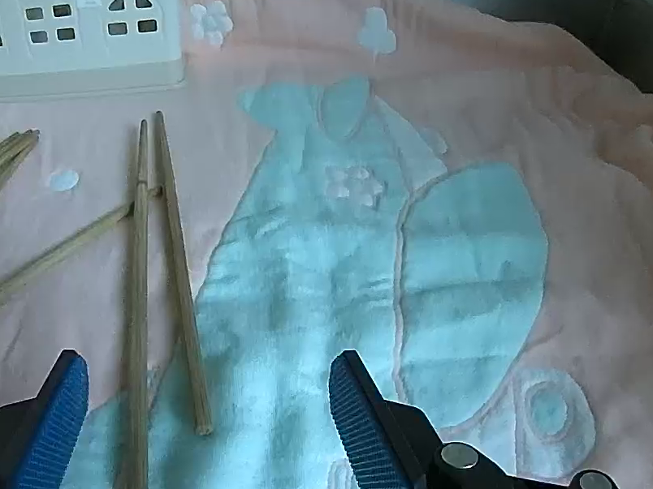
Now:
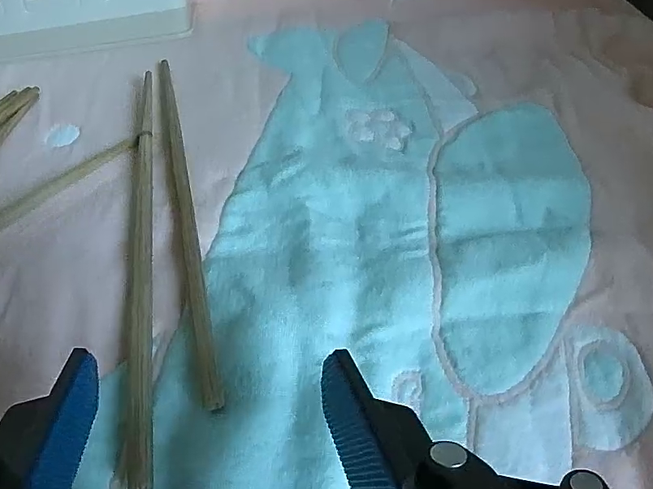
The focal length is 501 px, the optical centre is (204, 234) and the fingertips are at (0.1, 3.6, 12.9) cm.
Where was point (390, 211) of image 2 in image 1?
[360, 264]
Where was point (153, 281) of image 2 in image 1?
[148, 321]
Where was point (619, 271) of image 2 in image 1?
[569, 318]
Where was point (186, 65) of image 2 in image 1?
[179, 116]
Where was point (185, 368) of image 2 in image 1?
[177, 398]
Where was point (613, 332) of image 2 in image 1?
[560, 373]
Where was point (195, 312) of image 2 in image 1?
[188, 348]
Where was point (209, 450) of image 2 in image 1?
[199, 468]
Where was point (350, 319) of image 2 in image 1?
[321, 360]
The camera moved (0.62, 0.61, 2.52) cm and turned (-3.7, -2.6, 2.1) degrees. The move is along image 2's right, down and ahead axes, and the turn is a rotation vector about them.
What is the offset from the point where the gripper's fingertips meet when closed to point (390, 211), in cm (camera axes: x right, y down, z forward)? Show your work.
Match in image 1: (360, 264)
Lens distortion: too large to triangulate
Depth by eye ≈ 20.0 cm
Right of the camera ≈ 7.8 cm
Down from the camera ≈ -1.0 cm
Offset = (right, down, depth) − fingertips = (7.8, -1.0, 20.0) − (0.1, 3.6, 12.9) = (7.7, -4.6, 7.1) cm
If I closed now, would that point be between the fingertips? no
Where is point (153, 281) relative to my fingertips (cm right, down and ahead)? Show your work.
Match in image 1: (148, 321)
Lens distortion: small
Corrected for the turn = (148, 321) rotated by (3.7, 2.6, -2.1) degrees = (174, 289)
Disparity in x = 174 − 153 = 21 px
Pixels from centre = 174 − 204 = -30 px
Depth = (focal length × move right − pixels from centre × move ahead) / disparity = (501 × 0.62 − (-30) × 2.52) / 21 = (310.62 − (-75.6)) / 21 = 386.22 / 21 = 18.4 cm
Right of the camera = (x − centre x) × depth / focal length = (153 − 204) × 18.4 / 501 = -1.9 cm
Down from the camera = (y − centre y) × depth / focal length = (281 − 234) × 18.4 / 501 = 1.7 cm
Offset = (right, down, depth) − fingertips = (-1.9, 1.7, 18.4) − (0.1, 3.6, 12.9) = (-2.0, -1.9, 5.5) cm
If I closed now, would that point be between the fingertips? no
